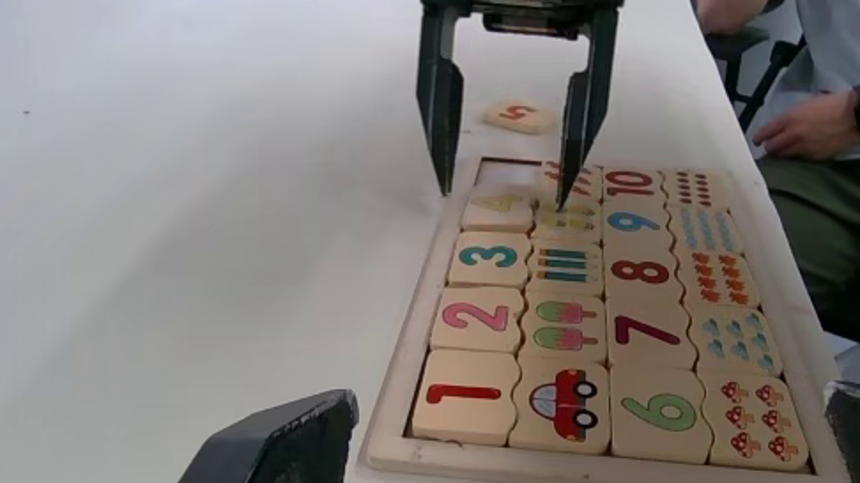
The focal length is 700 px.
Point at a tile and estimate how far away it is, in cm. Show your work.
Pixel: (659, 425)
Edge pixels: (611, 410), (703, 417)
Size in the image = √((703 − 611)² + (417 − 410)²) = 92 px
Physical size ≈ 2.7 cm
Depth = focal length × physical size ÷ size in the image = 700 × 2.7 ÷ 92 = 20.5 cm
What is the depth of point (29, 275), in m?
0.239
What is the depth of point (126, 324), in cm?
22.3
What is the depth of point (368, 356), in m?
0.220
